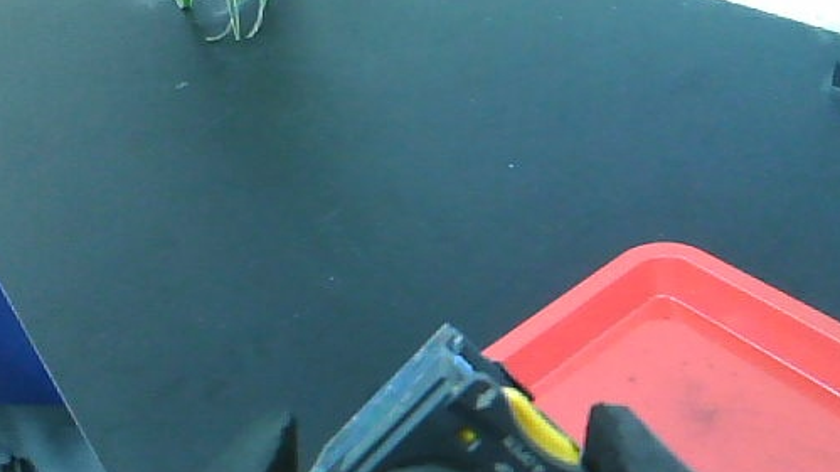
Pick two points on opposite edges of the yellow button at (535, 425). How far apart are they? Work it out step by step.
Real size: about 1.3 cm
Endpoints: (505, 396), (576, 463)
Size in the image = sqrt((576 - 505)^2 + (463 - 396)^2) = 98 px
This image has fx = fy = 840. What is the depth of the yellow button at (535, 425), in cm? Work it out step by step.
Depth = focal length * real size / size in the image = 840 * 1.3 / 98 = 11.1 cm
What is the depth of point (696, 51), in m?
0.810
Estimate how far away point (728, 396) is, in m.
0.493
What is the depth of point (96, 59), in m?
0.991
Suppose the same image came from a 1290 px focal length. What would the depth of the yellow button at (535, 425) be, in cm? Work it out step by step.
Depth = focal length * real size / size in the image = 1290 * 1.3 / 98 = 17.1 cm
